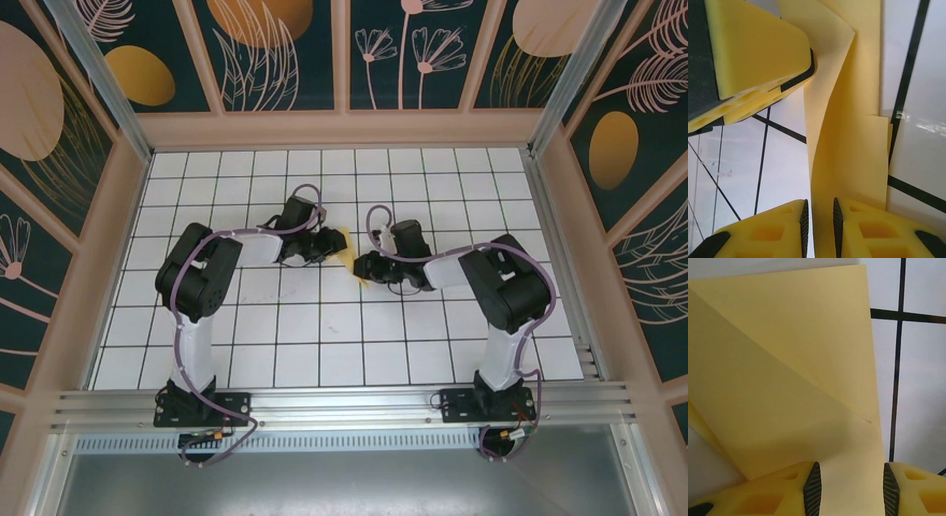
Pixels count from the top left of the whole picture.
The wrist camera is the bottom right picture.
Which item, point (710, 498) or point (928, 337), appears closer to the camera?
point (710, 498)

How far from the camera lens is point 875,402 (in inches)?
4.57

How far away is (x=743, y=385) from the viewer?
0.078m

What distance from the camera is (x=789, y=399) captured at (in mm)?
88

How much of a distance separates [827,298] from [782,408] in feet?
0.129

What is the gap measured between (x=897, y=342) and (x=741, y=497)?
0.286 ft

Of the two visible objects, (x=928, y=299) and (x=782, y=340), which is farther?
(x=928, y=299)

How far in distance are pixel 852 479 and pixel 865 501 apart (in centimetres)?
1.7

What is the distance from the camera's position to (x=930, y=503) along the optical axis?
7.0cm

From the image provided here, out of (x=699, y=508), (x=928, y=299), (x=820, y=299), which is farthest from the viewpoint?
(x=928, y=299)

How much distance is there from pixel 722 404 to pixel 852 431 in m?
0.054

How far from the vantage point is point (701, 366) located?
7.0 cm

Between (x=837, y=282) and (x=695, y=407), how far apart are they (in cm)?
5.9

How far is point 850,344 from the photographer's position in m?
0.100

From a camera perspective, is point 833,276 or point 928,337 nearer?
point 833,276

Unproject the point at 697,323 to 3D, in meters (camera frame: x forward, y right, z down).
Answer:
(0.068, -0.028, -0.015)

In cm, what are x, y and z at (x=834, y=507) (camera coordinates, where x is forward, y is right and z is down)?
(11.0, 0.7, 4.9)

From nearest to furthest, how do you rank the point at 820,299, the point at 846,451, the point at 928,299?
the point at 820,299, the point at 846,451, the point at 928,299

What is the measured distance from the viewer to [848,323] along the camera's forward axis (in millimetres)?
98

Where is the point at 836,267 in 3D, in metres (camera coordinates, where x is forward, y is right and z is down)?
(0.090, 0.007, -0.041)

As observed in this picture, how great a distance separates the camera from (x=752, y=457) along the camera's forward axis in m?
0.083

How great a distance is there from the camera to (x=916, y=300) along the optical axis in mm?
123

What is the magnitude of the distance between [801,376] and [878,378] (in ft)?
0.133
